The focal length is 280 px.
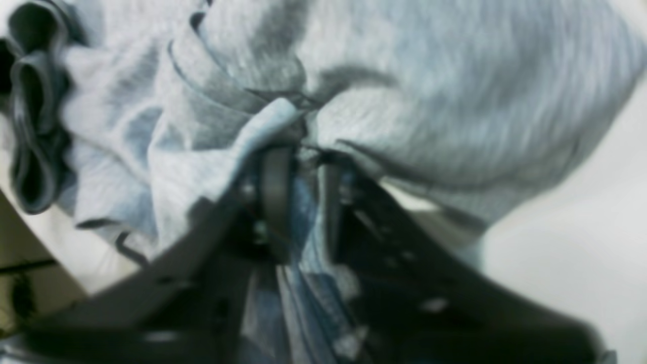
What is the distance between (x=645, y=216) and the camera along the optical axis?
0.238 ft

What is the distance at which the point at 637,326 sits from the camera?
0.07 metres

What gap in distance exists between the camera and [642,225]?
73 millimetres

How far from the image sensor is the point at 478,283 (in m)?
0.06

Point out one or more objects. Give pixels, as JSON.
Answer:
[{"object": "shirt", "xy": [455, 101]}]

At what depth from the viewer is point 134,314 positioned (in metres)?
0.05
